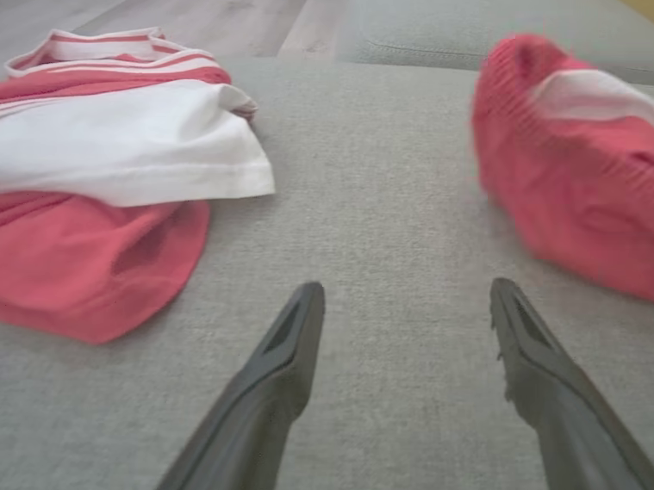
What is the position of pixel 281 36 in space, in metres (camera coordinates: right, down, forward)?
(-0.159, -0.755, 1.588)

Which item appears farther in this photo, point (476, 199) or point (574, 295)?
point (476, 199)

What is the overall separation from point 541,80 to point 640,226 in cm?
8.2

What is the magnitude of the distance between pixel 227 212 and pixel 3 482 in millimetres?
134

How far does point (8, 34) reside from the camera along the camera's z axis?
5.208 feet

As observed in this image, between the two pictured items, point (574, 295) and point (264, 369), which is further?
point (574, 295)

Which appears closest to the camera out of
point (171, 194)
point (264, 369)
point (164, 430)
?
point (264, 369)

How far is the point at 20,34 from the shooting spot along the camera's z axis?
1.58 m

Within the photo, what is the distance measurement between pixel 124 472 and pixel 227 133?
151 millimetres

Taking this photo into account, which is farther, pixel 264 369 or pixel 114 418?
pixel 114 418

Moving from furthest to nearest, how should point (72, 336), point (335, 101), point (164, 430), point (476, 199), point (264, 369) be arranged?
point (335, 101), point (476, 199), point (72, 336), point (164, 430), point (264, 369)

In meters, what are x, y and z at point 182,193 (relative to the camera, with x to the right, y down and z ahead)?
(-0.062, -0.023, 0.199)

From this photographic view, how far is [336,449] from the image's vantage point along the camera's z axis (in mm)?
144

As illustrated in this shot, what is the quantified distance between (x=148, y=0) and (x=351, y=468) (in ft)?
7.24

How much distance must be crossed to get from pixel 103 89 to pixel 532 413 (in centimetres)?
26.3

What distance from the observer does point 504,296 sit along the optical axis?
90mm

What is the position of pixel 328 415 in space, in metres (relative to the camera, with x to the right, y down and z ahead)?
(0.001, 0.061, 0.151)

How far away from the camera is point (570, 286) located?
0.18 m

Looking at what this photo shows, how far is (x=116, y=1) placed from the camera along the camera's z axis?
1.89m

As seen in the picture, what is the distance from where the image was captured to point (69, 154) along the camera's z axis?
0.631 ft

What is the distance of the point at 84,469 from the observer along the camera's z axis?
0.487 feet

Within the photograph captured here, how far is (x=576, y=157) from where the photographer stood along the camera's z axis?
0.16 meters

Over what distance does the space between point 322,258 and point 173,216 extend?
0.235 feet
